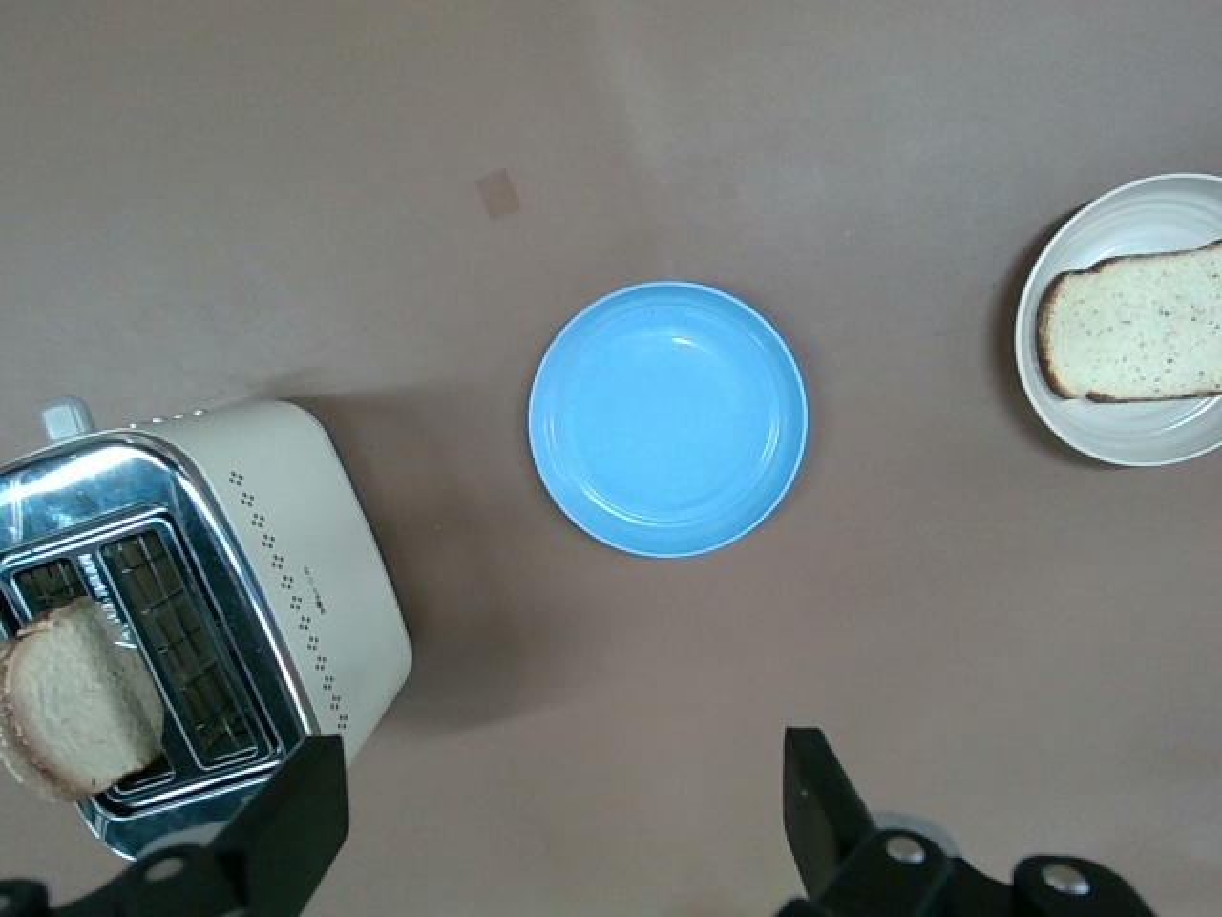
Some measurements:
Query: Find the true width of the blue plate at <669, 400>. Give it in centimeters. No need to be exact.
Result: 20 cm
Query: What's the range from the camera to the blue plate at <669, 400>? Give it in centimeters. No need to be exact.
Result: 54 cm
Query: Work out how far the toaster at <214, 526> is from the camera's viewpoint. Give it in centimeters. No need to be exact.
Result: 39 cm
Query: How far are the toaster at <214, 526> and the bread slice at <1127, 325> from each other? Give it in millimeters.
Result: 595 mm
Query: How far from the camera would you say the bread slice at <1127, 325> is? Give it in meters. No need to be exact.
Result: 0.51 m
